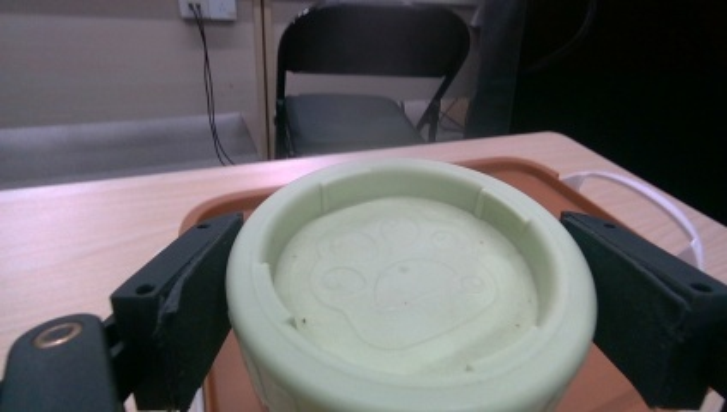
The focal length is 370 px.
Query: the depth at the surface at (350, 134) (cm)?
Result: 97.4 cm
Query: depth from camera for the green cup seen at (412, 284)
[cm]
Result: 8.5 cm
Query: What is the depth value of the surface at (318, 333) (cm)?
Result: 7.7 cm
Query: I want to know how far the surface at (648, 351) is from the camera. [cm]
Result: 6.8 cm
Query: depth of the surface at (216, 208)
[cm]
Result: 20.6 cm
Query: How far from the camera would you say the surface at (28, 60) is (cm)?
Result: 110.9 cm
Query: what is distance of the surface at (501, 93) to the camera
[cm]
Result: 140.6 cm
